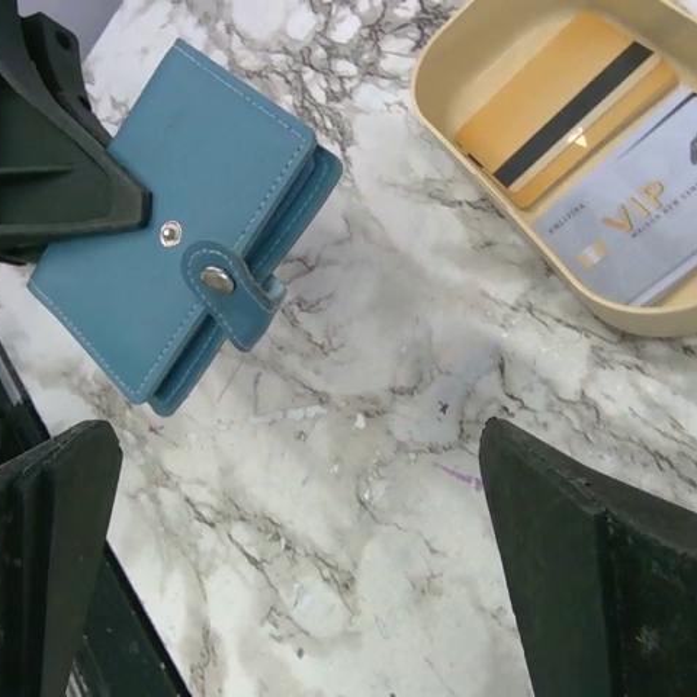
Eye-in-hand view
**If the image were rotated by two quarter turns, would the tan oval dish at (497, 32) sit on the right or left?**
Left.

**If you had to point to where the tan oval dish at (497, 32) is, would you point left or right of centre?**
Right.

